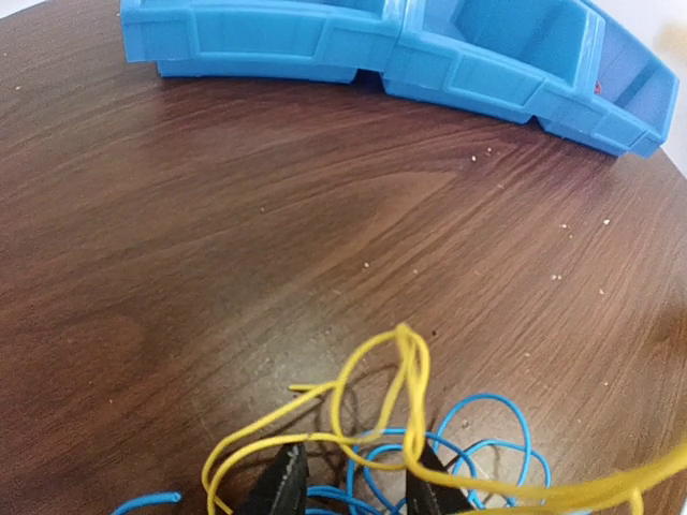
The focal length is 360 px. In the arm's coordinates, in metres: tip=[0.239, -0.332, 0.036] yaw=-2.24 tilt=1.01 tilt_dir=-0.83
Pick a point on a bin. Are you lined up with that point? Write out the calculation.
Bin: pixel (268, 32)
Where the gripper would land if lowered vertically: (338, 458)
Offset right in the image ≈ -0.055 m
Offset up in the image ≈ 0.187 m
Image right, in the arm's axes = (cos(yaw), sin(yaw)) = (cos(-2.24), sin(-2.24)) = (-0.620, -0.784)
Image up, in the arm's axes = (-sin(yaw), cos(yaw)) = (0.784, -0.620)
Move = offset right × image right + offset up × image up = -0.055 × (-0.620, -0.784) + 0.187 × (0.784, -0.620) = (0.181, -0.073) m
Target = tip + move = (0.239, -0.332) + (0.181, -0.073) = (0.420, -0.405) m
Length of the move = √(0.181² + (-0.073)²) = 0.195 m
Lined up (within 0.02 m)? 0.195 ≥ 0.02, so no
